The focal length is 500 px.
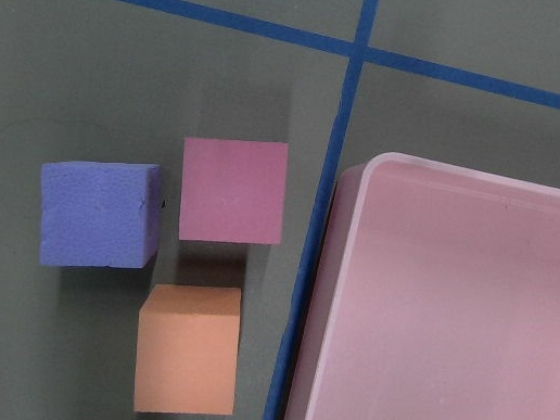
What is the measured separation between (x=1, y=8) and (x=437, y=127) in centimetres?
30.5

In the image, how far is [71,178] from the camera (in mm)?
280

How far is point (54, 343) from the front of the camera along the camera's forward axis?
0.35 metres

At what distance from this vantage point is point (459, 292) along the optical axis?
1.209ft

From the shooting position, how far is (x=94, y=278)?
13.61 inches

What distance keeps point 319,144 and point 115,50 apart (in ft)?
0.50

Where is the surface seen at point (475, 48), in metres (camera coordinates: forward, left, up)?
(0.352, -0.137, 0.113)

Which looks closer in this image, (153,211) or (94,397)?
(153,211)

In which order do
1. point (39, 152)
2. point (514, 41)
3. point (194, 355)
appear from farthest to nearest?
1. point (514, 41)
2. point (39, 152)
3. point (194, 355)

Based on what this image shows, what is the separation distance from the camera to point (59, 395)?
0.35 meters

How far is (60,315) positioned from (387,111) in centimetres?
26.8

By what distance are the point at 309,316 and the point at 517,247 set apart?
0.16 meters

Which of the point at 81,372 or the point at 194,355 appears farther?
the point at 81,372

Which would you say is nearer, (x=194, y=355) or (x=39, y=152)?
(x=194, y=355)

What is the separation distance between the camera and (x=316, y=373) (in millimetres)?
271

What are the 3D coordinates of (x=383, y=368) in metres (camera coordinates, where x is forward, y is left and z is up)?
(0.369, -0.075, -0.114)

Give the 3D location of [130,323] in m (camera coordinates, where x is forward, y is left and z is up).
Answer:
(0.352, 0.104, -0.080)

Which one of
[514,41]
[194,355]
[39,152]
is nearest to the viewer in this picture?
[194,355]

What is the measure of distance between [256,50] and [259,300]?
174 mm

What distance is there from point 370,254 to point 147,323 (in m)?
0.16

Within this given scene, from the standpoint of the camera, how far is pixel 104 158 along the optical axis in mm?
337

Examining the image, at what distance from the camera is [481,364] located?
1.234ft

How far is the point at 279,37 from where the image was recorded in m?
0.34
